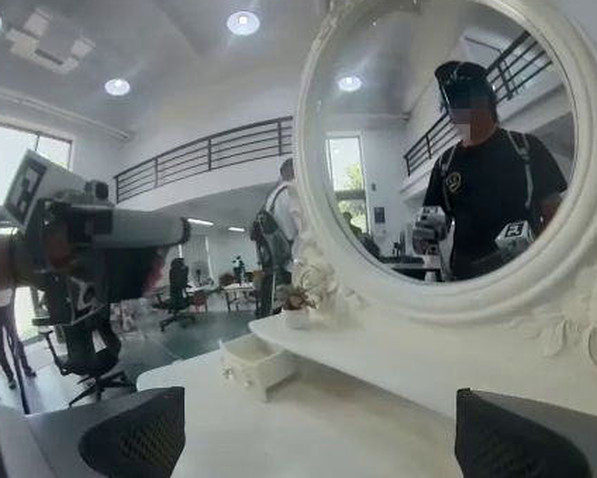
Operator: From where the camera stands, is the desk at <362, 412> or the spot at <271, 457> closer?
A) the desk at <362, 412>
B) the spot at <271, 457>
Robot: B
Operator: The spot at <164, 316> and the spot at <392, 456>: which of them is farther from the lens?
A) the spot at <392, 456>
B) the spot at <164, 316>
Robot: B
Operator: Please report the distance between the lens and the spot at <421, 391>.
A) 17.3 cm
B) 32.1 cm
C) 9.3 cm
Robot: A
